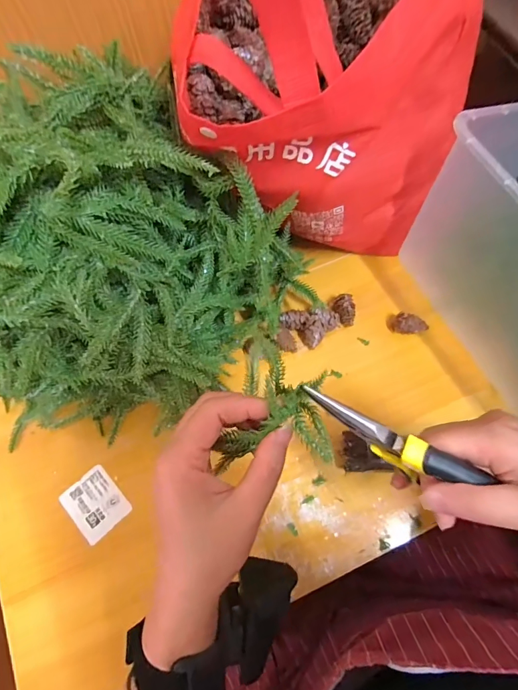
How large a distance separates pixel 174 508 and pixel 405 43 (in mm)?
329

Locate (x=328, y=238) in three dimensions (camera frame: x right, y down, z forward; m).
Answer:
(0.074, -0.111, 0.407)

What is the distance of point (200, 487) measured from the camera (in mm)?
199

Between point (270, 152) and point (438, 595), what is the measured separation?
0.434 meters

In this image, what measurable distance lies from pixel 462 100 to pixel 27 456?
0.546m

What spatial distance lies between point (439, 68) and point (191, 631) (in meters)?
0.424

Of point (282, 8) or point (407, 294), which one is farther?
point (407, 294)

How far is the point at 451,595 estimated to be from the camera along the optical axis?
362mm

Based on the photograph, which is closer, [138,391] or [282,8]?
[282,8]

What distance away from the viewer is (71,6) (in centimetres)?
42.9

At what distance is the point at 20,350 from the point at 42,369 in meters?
0.025

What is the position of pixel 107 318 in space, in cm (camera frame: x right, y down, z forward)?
(-11.1, -1.9, 28.7)

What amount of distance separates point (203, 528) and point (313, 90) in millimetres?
255

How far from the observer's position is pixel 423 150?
35.0cm

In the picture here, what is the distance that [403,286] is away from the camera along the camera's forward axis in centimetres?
42.3

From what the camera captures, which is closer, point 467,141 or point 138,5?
point 467,141

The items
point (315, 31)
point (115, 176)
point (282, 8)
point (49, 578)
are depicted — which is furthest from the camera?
point (49, 578)

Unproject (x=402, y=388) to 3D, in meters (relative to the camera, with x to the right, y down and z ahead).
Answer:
(0.154, 0.047, 0.405)

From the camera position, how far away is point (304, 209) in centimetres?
35.3

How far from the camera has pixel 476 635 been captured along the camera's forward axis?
0.222 metres

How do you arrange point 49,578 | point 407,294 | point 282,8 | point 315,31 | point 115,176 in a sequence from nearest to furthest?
1. point 282,8
2. point 315,31
3. point 115,176
4. point 49,578
5. point 407,294

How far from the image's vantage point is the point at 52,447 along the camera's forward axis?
400 millimetres

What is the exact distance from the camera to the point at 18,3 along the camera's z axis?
0.412 meters
